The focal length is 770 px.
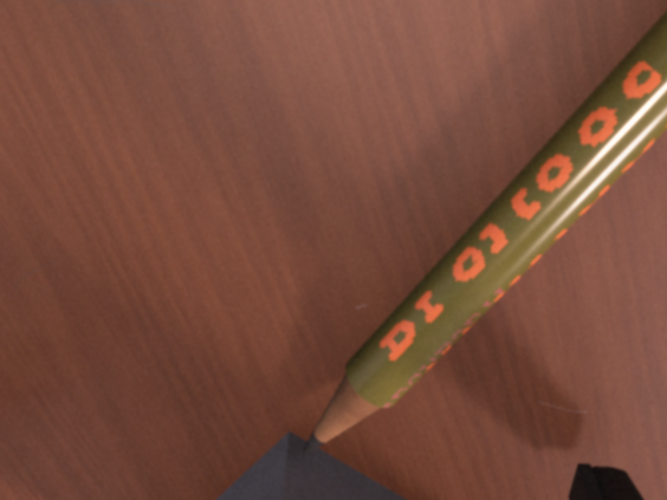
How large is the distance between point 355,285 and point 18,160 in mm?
54

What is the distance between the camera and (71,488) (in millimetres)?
150

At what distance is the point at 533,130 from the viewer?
0.353 feet

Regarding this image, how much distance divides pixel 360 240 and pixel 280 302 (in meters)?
0.017

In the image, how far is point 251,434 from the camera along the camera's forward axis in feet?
0.461

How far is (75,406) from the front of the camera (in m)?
0.139

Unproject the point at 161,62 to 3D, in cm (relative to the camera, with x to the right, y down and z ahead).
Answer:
(-2.3, -2.5, 10.4)

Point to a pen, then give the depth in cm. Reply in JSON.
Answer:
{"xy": [567, 177], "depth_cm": 10.0}

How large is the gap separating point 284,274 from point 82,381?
4.3 centimetres

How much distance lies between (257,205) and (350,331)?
0.090 feet

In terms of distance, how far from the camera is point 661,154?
0.109m

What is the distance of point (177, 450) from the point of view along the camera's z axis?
14.4 centimetres

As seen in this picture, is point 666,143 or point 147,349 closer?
point 666,143

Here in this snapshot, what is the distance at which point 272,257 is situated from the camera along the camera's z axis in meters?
0.120

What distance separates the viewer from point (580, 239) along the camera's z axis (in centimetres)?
11.6

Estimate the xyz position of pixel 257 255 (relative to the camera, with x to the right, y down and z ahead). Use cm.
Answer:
(-1.2, 0.1, 12.0)
